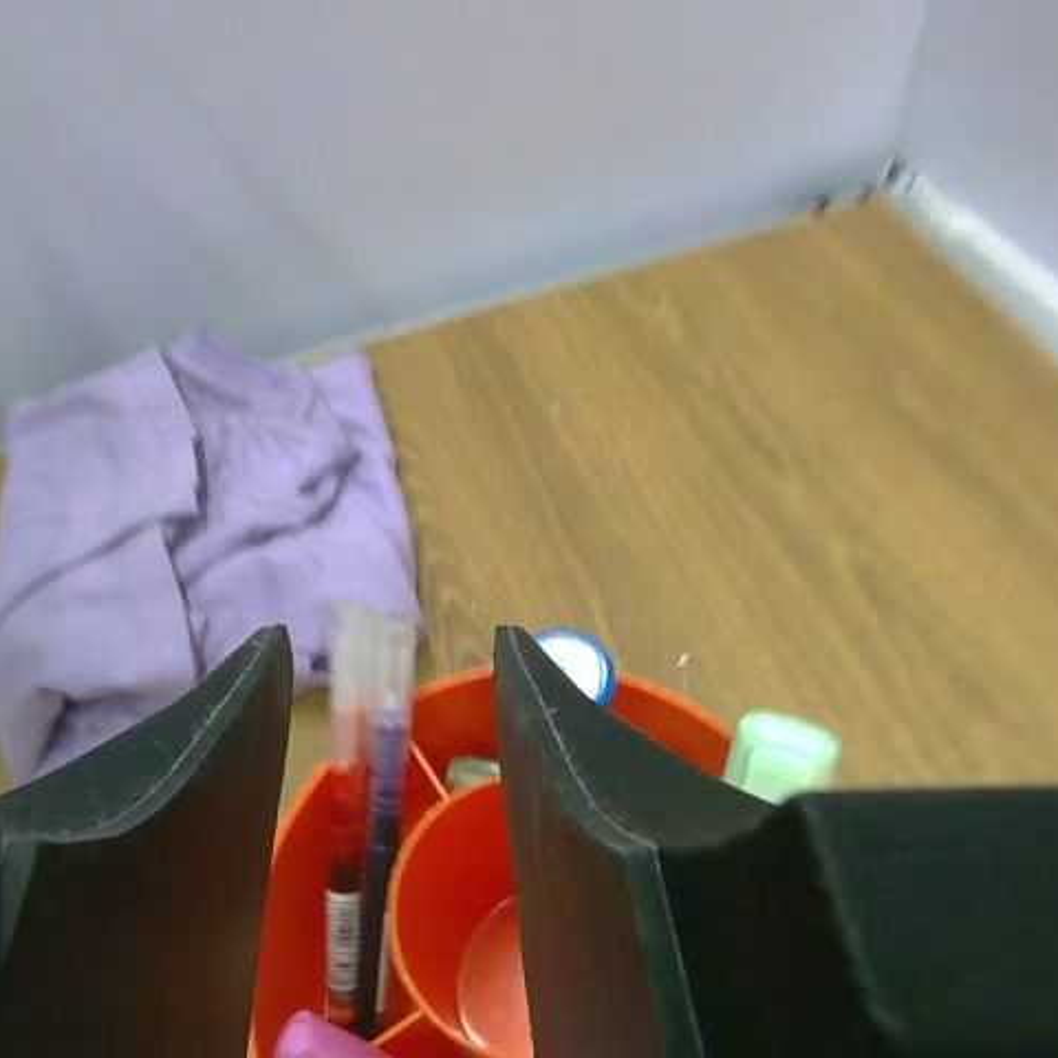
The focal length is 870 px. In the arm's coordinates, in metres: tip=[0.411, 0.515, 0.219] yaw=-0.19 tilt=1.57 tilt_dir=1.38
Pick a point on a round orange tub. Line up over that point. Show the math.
Round orange tub: at (455, 717)
Going straight down, the gripper lands at: (445, 823)
Error right in the image ≈ 0.000 m
Error up in the image ≈ 0.048 m
Image right, in the arm's axes = (cos(yaw), sin(yaw)) = (cos(-0.19), sin(-0.19)) = (0.982, -0.189)
Image up, in the arm's axes = (-sin(yaw), cos(yaw)) = (0.189, 0.982)
Move = error right * image right + error up * image up = 0.000 * (0.982, -0.189) + 0.048 * (0.189, 0.982) = (0.009, 0.047) m
Goal = tip + move = (0.411, 0.515) + (0.009, 0.047) = (0.420, 0.562) m
Length of the move = sqrt(0.009^2 + 0.047^2) = 0.048 m
Lined up to begin with (within 0.02 m)? 0.048 >= 0.02, so no
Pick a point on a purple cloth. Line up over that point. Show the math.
Purple cloth: at (201, 494)
Going straight down, the gripper lands at: (445, 823)
Error right in the image ≈ -0.123 m
Error up in the image ≈ 0.201 m
Image right, in the arm's axes = (cos(yaw), sin(yaw)) = (cos(-0.19), sin(-0.19)) = (0.982, -0.189)
Image up, in the arm's axes = (-sin(yaw), cos(yaw)) = (0.189, 0.982)
Move = error right * image right + error up * image up = -0.123 * (0.982, -0.189) + 0.201 * (0.189, 0.982) = (-0.083, 0.221) m
Goal = tip + move = (0.411, 0.515) + (-0.083, 0.221) = (0.328, 0.736) m
Length of the move = sqrt((-0.083)^2 + 0.221^2) = 0.236 m
Lined up to begin with (within 0.02 m)? 0.236 >= 0.02, so no
